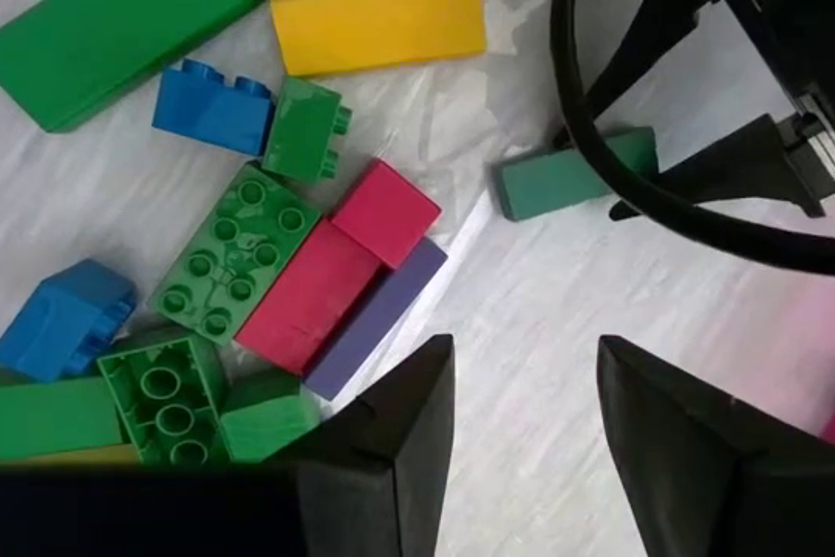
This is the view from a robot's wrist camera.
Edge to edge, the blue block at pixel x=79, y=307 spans 2.8 centimetres.
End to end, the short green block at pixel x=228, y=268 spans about 6.3 centimetres.
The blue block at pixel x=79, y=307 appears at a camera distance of 16.2 centimetres.
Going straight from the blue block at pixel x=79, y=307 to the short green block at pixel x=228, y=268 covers 4.6 centimetres.
